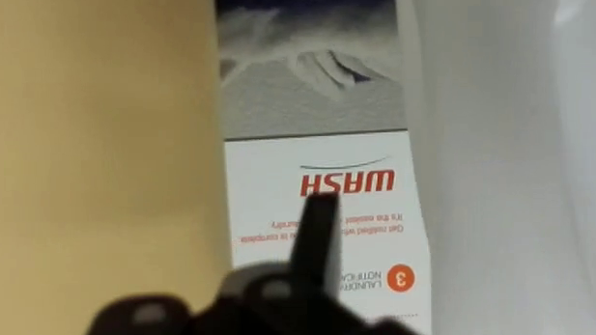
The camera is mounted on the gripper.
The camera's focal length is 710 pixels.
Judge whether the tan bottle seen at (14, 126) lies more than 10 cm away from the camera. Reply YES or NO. YES
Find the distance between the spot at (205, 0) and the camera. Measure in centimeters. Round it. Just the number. 18
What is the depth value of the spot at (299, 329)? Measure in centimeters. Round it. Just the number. 10
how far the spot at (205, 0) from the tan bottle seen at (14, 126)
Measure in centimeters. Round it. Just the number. 6
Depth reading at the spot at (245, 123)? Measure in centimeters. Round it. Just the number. 84
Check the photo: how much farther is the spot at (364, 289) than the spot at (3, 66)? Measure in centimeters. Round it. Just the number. 68
